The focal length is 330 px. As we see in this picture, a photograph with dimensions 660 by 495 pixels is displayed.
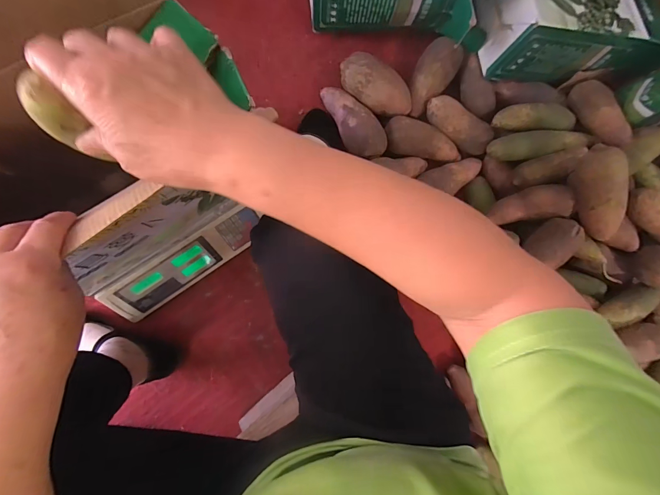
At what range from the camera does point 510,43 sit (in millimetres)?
617

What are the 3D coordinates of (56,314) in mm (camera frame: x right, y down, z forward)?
(-181, 44, 218)

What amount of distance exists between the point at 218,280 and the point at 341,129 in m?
0.398

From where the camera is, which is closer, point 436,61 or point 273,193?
point 273,193

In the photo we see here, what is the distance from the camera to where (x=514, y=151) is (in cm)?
66.6

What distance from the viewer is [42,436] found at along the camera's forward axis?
0.213 m

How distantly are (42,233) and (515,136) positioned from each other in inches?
29.40

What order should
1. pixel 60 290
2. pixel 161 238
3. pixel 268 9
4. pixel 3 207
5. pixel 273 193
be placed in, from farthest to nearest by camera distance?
pixel 268 9, pixel 161 238, pixel 3 207, pixel 60 290, pixel 273 193

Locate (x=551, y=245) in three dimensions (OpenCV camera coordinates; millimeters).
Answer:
(421, -4, 626)

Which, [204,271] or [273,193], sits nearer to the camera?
[273,193]

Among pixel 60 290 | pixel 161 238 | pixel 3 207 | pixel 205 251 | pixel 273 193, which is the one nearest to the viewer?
pixel 273 193

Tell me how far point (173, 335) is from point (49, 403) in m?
0.471

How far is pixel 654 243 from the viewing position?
0.669 metres

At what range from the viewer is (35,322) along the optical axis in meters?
0.208

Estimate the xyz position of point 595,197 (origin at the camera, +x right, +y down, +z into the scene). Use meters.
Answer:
(0.479, -0.091, 0.594)

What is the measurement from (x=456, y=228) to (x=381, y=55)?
0.714 meters

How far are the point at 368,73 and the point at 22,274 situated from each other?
0.622 metres

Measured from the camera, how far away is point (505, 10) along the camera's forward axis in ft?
2.035

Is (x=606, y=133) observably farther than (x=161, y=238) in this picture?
Yes

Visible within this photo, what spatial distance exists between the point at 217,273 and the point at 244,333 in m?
0.137

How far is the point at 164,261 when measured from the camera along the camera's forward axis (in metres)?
0.594

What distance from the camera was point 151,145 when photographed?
18.2 centimetres

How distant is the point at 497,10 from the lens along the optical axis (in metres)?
0.639
